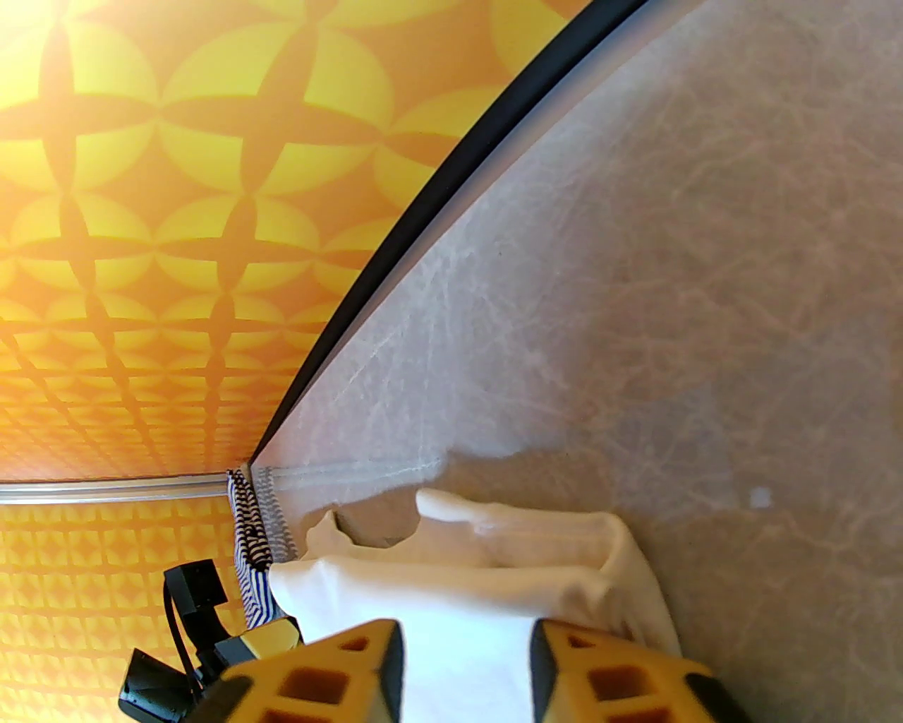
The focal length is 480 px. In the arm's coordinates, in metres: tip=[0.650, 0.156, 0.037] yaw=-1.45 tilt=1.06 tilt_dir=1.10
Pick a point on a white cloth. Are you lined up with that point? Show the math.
White cloth: pixel (468, 586)
Going straight down, the gripper lands at: (495, 610)
Error right in the picture ≈ -0.010 m
Error up in the picture ≈ 0.003 m
Picture right, in the arm's axes = (cos(yaw), sin(yaw)) = (cos(-1.45), sin(-1.45)) = (0.121, -0.993)
Picture up, in the arm's axes = (-sin(yaw), cos(yaw)) = (0.993, 0.121)
Move = error right * picture right + error up * picture up = -0.010 * (0.121, -0.993) + 0.003 * (0.993, 0.121) = (0.002, 0.010) m
Goal = tip + move = (0.650, 0.156) + (0.002, 0.010) = (0.652, 0.166) m
Length of the move = sqrt(0.002^2 + 0.010^2) = 0.010 m
Lined up (within 0.02 m)? 0.010 < 0.02, so yes
